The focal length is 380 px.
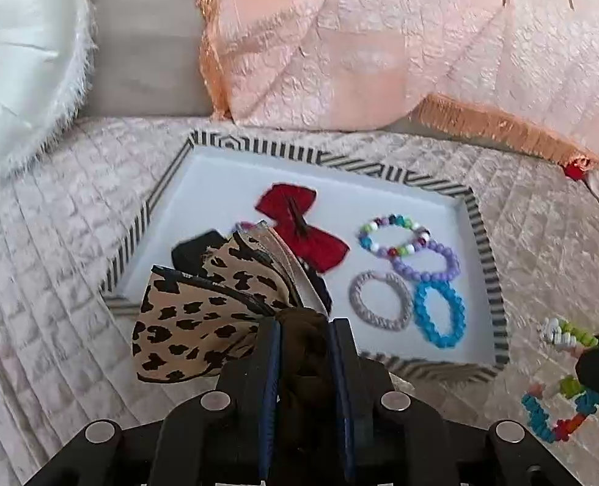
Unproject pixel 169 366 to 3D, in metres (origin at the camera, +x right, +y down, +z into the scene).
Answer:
(-0.053, 0.050, 0.140)

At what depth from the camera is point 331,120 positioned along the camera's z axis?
0.496m

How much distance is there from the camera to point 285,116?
493 millimetres

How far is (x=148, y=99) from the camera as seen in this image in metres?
0.510

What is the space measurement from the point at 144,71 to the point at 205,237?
328 mm

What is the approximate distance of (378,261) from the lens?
357 mm

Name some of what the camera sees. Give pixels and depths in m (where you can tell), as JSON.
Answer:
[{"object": "pale quilted bedspread", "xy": [1, 331], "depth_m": 0.249}, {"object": "tray", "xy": [487, 264], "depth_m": 0.337}, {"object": "blue bracelet", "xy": [438, 312]}, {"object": "red bow", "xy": [301, 224], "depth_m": 0.347}, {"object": "leopard-print bow", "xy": [197, 325], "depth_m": 0.137}]

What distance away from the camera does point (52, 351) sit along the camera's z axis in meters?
0.252

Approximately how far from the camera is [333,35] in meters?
0.437

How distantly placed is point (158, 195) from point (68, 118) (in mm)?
181

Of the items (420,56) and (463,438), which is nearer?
(463,438)

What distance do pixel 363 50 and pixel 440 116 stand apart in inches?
5.87

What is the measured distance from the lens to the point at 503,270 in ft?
1.235

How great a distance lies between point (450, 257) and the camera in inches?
14.35

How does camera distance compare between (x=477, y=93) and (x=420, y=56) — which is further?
(x=477, y=93)

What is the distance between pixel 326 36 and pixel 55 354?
1.541ft

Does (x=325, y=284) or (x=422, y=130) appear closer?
(x=325, y=284)

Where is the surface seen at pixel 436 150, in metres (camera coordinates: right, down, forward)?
(0.202, -0.137, 0.521)
